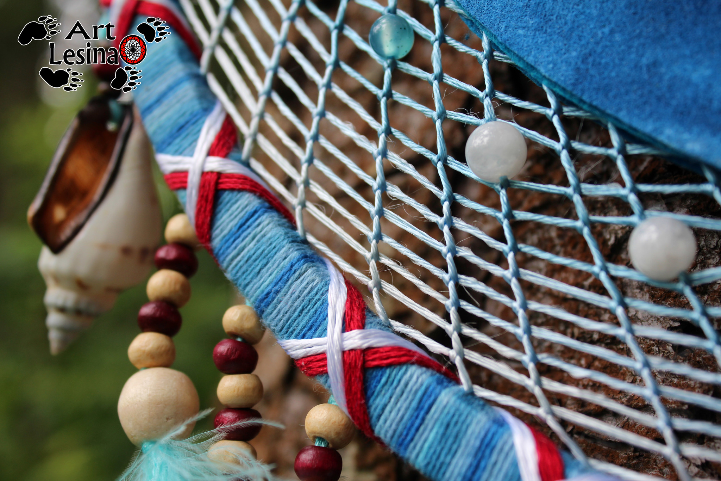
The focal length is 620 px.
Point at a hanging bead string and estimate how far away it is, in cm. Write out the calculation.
Location: (156, 346)
Edges: (148, 441), (178, 214)
Size in pixels = sqrt((178 - 148)^2 + (441 - 214)^2) = 229 px
Real size ≈ 3.4 cm
Distance from the camera = focal length * real size / size in pixels = 620 * 3.4 / 229 = 9.2 cm
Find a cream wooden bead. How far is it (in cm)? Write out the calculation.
Location: (157, 405)
Edges: (120, 421), (194, 386)
Size in pixels = sqrt((194 - 120)^2 + (421 - 386)^2) = 82 px
Real size ≈ 1.1 cm
Distance from the camera = focal length * real size / size in pixels = 620 * 1.1 / 82 = 8.3 cm
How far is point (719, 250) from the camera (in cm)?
7.7
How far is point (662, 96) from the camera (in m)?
0.06
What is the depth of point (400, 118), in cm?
10.0
